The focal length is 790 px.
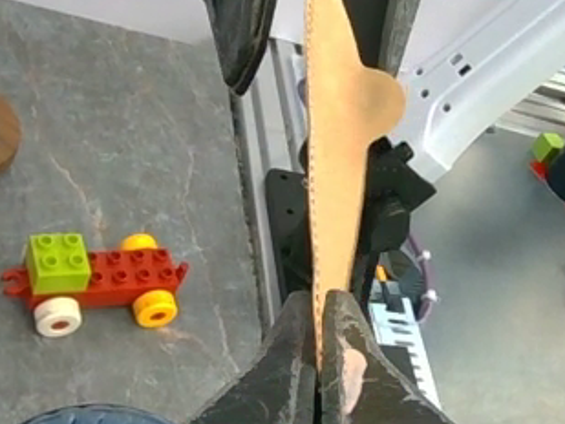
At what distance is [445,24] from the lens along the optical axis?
86.4 cm

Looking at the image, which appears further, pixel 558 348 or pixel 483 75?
pixel 558 348

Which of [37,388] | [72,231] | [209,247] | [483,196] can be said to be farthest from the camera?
[483,196]

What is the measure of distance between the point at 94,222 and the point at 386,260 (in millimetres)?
241

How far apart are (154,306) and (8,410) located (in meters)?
0.108

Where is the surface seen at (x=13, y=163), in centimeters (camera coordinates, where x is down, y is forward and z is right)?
(-3.6, 59.3, -19.6)

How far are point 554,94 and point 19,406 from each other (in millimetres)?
795

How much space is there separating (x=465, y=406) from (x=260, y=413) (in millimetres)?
546

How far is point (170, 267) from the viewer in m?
0.546

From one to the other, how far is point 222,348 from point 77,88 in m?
0.265

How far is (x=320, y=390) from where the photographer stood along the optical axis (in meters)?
0.099

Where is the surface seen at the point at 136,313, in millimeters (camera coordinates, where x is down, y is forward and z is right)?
(67, 528, -96)

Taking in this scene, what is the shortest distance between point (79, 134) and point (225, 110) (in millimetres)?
147

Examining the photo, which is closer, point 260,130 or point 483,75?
point 483,75

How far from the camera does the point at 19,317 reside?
1.665 feet

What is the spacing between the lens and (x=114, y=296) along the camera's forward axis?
1.720ft

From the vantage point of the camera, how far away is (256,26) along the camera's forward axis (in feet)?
0.553

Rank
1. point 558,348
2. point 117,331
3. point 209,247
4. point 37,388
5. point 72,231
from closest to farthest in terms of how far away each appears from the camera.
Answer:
point 37,388 < point 117,331 < point 72,231 < point 209,247 < point 558,348

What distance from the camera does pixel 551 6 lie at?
19.00 inches

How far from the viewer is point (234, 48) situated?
0.555 feet

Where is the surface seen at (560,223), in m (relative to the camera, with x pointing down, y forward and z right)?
(0.013, 0.817, 0.293)

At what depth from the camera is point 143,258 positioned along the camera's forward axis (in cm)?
53.9

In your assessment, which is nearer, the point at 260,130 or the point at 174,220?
the point at 174,220
